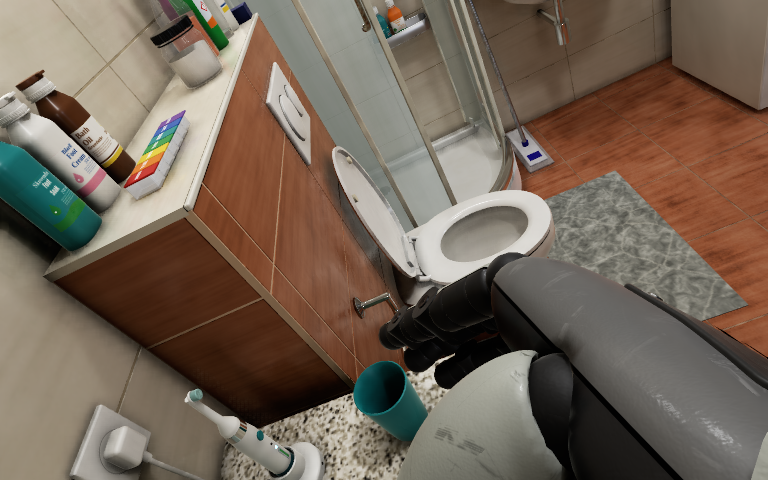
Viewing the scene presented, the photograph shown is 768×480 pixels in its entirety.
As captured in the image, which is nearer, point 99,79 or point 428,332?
point 428,332

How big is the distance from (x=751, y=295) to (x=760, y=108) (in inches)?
35.85

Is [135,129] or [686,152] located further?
[686,152]

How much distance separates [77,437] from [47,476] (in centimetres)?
5.0

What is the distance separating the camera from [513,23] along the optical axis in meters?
2.132

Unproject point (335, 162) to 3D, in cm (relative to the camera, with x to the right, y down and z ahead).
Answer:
(-12.5, -20.0, 117.2)

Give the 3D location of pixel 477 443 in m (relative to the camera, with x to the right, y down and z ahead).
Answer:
(0.015, 0.032, 0.072)

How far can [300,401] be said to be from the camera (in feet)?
2.566

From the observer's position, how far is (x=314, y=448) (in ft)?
2.074

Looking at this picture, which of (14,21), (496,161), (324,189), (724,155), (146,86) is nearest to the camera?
(14,21)

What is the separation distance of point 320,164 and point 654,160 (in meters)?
1.484

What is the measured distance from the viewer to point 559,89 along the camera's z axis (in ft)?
7.777

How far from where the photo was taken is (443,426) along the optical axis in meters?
0.078

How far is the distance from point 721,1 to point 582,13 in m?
0.554

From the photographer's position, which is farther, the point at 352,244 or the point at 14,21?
the point at 352,244

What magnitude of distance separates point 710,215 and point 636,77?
1.050 metres

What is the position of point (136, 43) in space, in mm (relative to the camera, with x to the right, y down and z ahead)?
(-536, -425, 985)

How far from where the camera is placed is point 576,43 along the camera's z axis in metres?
2.230

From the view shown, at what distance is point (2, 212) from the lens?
1.751ft

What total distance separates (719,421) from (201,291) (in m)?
0.613

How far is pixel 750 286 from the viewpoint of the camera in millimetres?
1385

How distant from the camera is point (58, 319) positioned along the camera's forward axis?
54.4cm

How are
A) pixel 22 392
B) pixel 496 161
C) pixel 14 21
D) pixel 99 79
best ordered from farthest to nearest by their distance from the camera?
pixel 496 161
pixel 99 79
pixel 14 21
pixel 22 392
